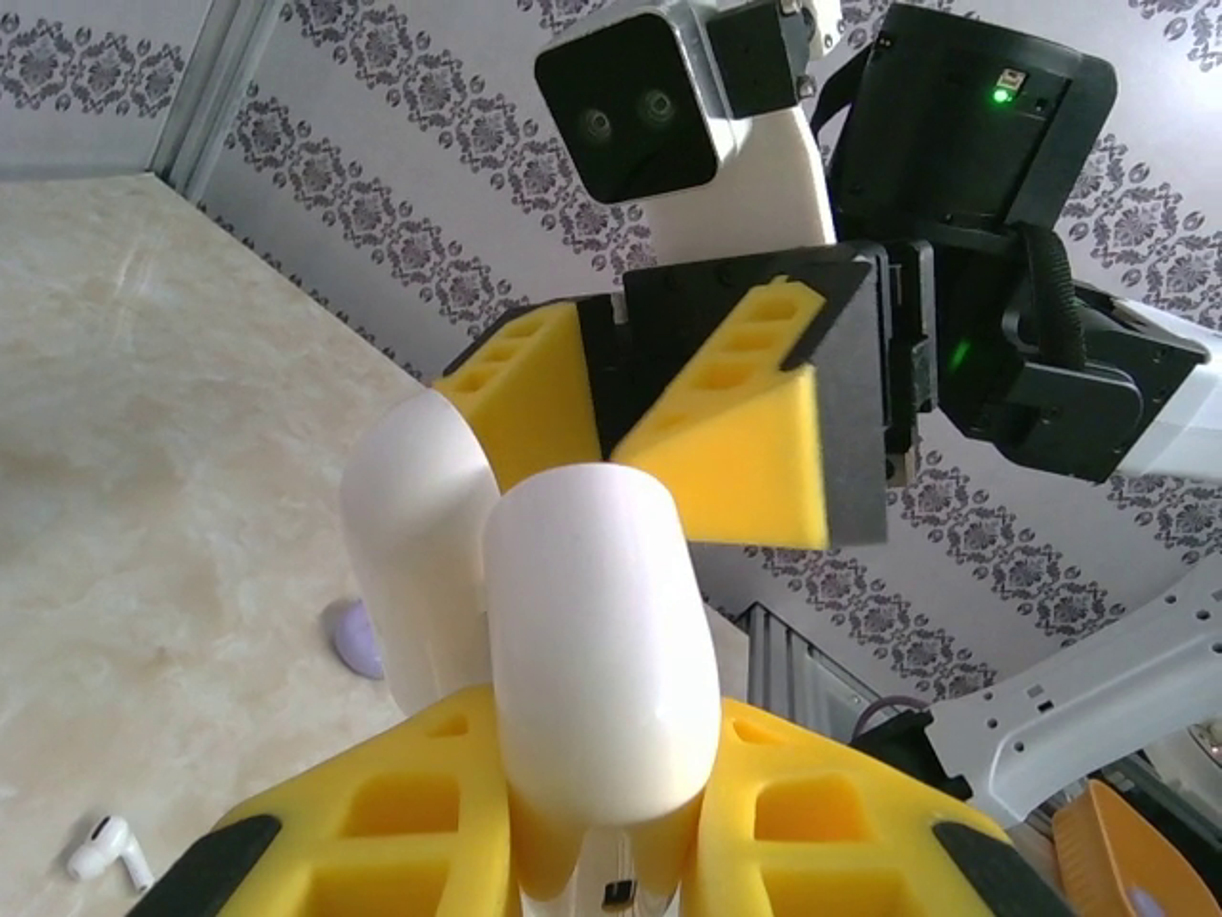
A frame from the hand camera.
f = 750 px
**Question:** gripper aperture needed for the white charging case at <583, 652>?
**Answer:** 2.0cm

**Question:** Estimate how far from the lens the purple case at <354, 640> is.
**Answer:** Looks like 41.7cm.

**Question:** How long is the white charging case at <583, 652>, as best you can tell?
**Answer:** Best guess, 3.3cm.

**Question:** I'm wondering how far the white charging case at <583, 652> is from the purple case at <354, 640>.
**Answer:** Straight line: 38.8cm.

